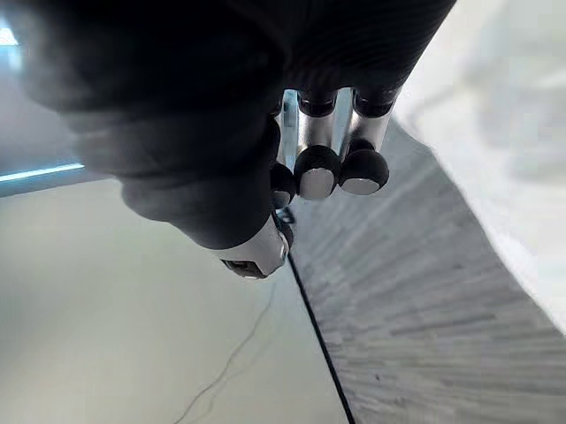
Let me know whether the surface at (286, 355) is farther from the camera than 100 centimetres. yes
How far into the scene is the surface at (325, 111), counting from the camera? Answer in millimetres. roughly 112 millimetres
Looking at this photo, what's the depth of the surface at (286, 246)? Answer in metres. roughly 0.103 metres
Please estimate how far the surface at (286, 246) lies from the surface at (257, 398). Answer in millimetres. roughly 2193 millimetres
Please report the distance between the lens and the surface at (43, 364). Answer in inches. roughly 68.9 inches
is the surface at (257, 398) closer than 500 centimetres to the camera yes
